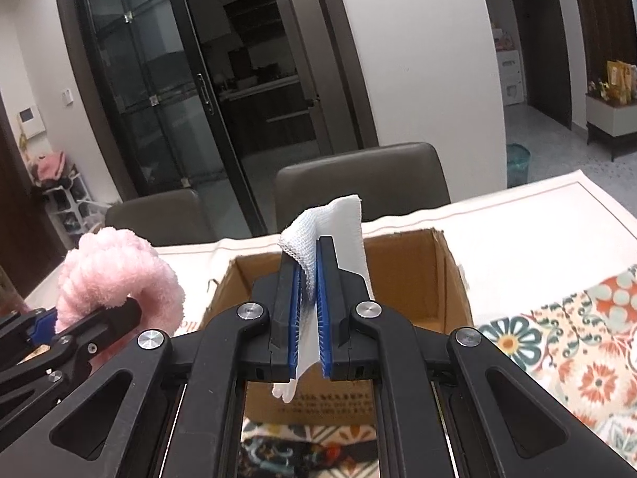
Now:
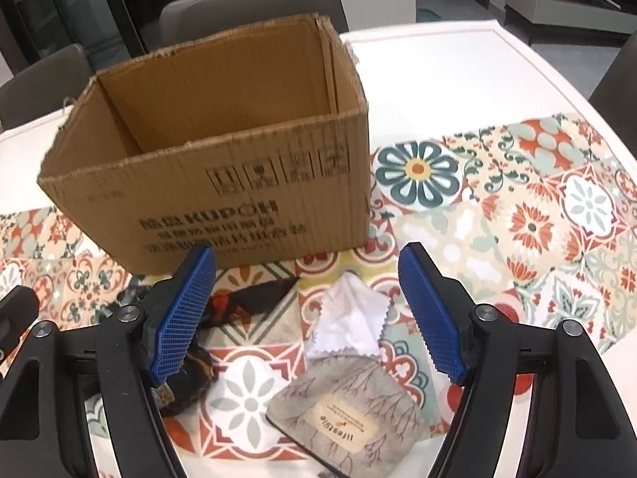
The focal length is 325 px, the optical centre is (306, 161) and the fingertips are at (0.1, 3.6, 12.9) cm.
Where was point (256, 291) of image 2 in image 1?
[365, 446]
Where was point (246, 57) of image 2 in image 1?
[371, 261]
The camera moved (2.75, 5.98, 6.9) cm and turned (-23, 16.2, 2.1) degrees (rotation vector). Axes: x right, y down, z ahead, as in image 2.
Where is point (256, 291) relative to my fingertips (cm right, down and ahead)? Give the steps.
Same point in image 1: (365, 446)
Lens distortion: too large to triangulate
Depth ≈ 24.7 cm
Right of the camera ≈ -4.0 cm
Down from the camera ≈ 10.5 cm
From the fingertips = (right, down, depth) − fingertips = (-4.0, 10.5, 24.7) − (0.1, 3.6, 12.9) = (-4.1, 6.9, 11.8) cm
Between the fingers? no
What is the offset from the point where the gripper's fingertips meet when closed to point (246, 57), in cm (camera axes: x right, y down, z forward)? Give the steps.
Same point in image 1: (371, 261)
Lens distortion: too large to triangulate
Depth ≈ 28.4 cm
Right of the camera ≈ -5.5 cm
Down from the camera ≈ -9.5 cm
From the fingertips = (right, down, depth) − fingertips = (-5.5, -9.5, 28.4) − (0.1, 3.6, 12.9) = (-5.6, -13.1, 15.5) cm
Between the fingers? no
